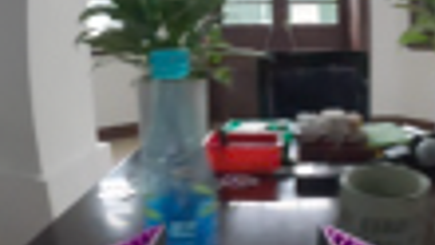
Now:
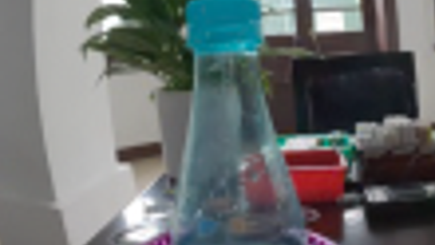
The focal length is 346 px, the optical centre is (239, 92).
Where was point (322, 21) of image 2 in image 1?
[297, 13]
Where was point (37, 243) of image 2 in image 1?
[22, 212]
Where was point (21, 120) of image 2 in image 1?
[13, 101]
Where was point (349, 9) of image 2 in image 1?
[325, 3]
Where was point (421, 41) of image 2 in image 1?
[392, 38]
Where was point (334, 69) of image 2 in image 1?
[293, 64]
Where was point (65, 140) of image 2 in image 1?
[51, 119]
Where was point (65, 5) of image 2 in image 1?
[54, 0]
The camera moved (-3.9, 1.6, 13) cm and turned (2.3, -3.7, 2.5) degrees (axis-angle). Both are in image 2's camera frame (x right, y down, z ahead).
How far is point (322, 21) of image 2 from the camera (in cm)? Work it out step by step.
Match in image 1: (297, 13)
Lens distortion: small
Corrected for the turn = (297, 13) rotated by (-2.3, 3.7, -2.5) degrees = (316, 24)
Parallax in x = 316 − 322 = -6 px, too small to triangulate
Estimated depth ≈ 393.8 cm
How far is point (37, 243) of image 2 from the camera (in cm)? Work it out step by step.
Match in image 1: (22, 212)
Lens distortion: too large to triangulate
Estimated depth ≈ 82.3 cm
